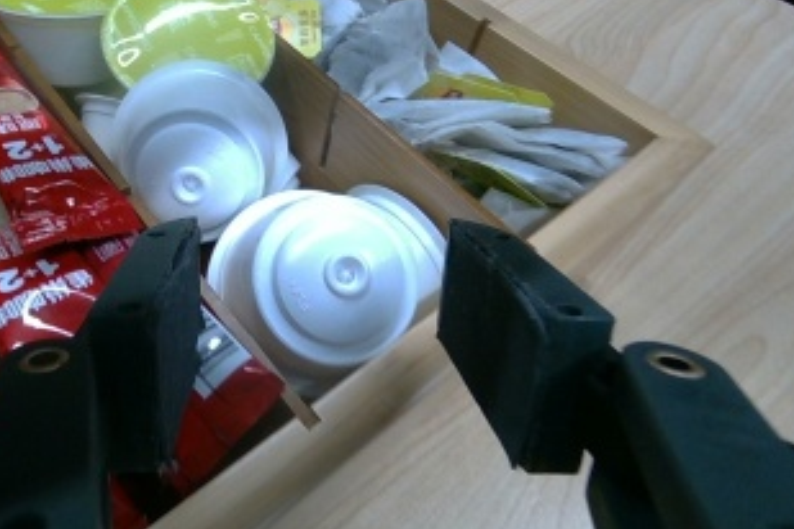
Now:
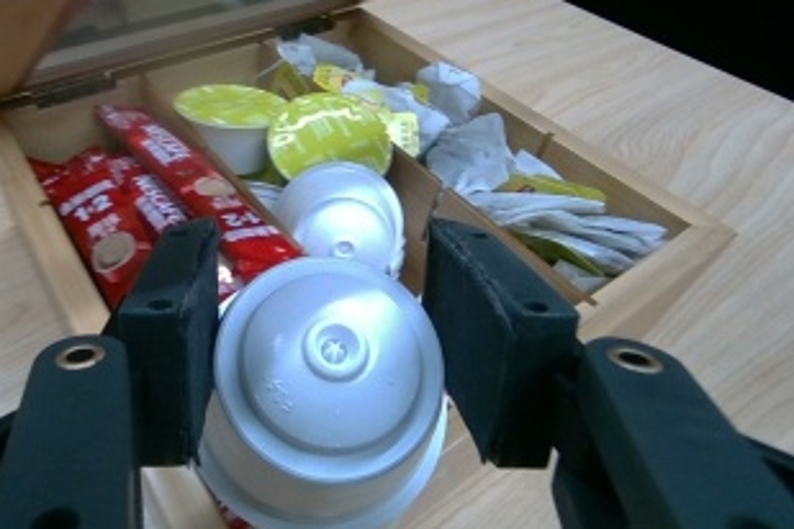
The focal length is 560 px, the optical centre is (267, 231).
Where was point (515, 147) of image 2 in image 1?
[440, 39]
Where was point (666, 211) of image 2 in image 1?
[628, 119]
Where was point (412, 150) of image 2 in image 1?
[311, 47]
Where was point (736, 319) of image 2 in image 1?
[693, 246]
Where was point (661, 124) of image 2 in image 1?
[619, 17]
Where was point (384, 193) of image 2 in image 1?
[257, 104]
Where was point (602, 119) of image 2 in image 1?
[553, 12]
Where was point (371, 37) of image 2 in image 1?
out of view
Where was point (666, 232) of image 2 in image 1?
[627, 147]
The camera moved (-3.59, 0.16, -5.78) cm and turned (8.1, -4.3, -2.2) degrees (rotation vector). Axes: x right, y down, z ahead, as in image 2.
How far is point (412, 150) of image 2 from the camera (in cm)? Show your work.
Same point in image 1: (311, 47)
Lens distortion: small
Corrected for the turn = (311, 47) rotated by (-8.1, 4.3, 2.2) degrees = (357, 133)
Disparity in x = 357 - 412 = -55 px
Pixels from centre = 357 - 267 = 90 px
Depth = (focal length * move right - pixels from centre * move ahead) / disparity = (560 * (-3.59) - 90 * (-5.78)) / (-55) = (-2010.4 - (-520.2)) / (-55) = -1490.2 / (-55) = 27.1 cm
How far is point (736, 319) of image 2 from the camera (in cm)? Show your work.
Same point in image 1: (693, 246)
Lens distortion: small
Corrected for the turn = (693, 246) rotated by (-8.1, 4.3, 2.2) degrees = (769, 348)
Disparity in x = 769 - 736 = 33 px
Pixels from centre = 769 - 267 = 502 px
Depth = (focal length * move right - pixels from centre * move ahead) / disparity = (560 * (-3.59) - 502 * (-5.78)) / 33 = (-2010.4 - (-2901.56)) / 33 = 891.16 / 33 = 27.0 cm
